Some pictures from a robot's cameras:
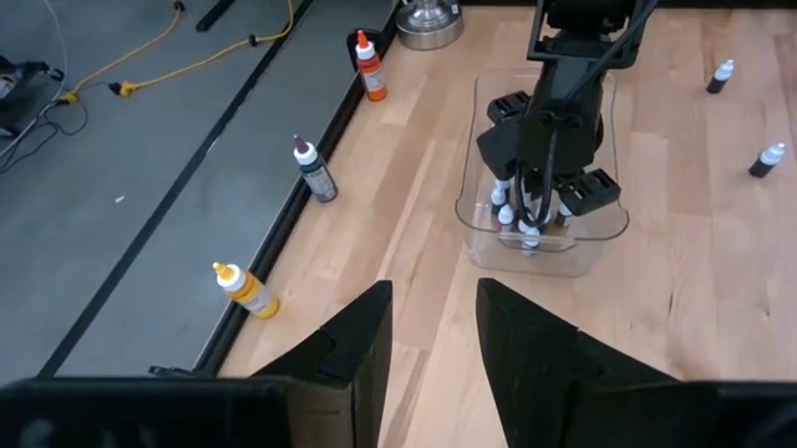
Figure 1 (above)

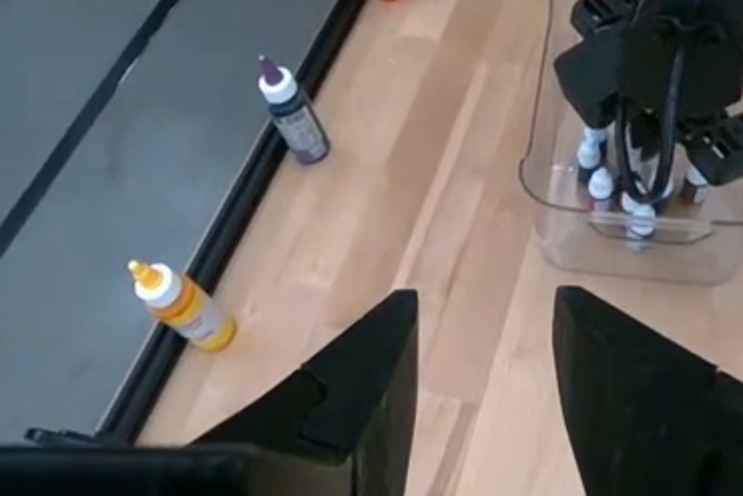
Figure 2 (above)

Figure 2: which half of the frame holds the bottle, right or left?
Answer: Left.
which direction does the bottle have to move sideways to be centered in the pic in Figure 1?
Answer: Right.
